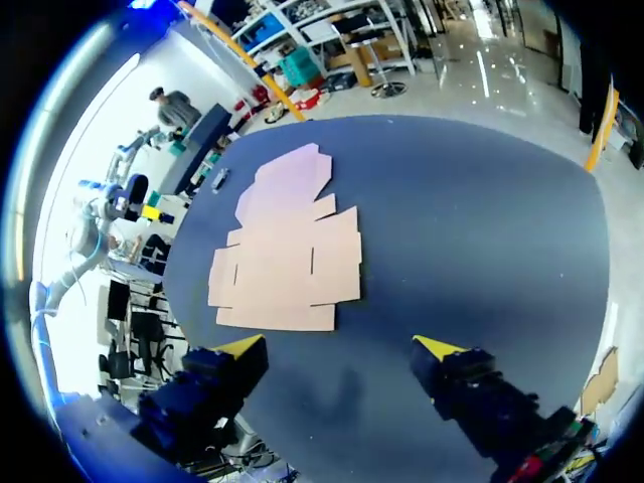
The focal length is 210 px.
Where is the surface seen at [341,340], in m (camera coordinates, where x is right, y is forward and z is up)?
(0.006, 0.268, -0.110)

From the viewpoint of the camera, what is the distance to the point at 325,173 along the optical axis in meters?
0.38

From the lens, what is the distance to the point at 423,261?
10.05 inches

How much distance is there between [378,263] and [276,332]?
0.20 meters

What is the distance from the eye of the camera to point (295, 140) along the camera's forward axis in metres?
0.48

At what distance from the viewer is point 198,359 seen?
0.07 m

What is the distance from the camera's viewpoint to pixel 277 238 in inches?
15.00

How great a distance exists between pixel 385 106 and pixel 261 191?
67.52 inches

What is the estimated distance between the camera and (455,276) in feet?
0.76

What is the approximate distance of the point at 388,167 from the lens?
326mm

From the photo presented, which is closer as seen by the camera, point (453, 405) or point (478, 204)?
point (453, 405)

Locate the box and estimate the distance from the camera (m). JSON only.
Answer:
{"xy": [287, 251], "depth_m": 0.360}

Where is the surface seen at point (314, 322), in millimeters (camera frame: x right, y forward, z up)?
(-32, 293, -92)

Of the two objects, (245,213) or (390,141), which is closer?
(390,141)

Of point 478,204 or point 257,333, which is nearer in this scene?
point 478,204

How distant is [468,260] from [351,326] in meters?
0.17

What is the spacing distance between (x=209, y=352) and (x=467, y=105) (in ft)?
6.66

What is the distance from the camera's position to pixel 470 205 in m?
0.25
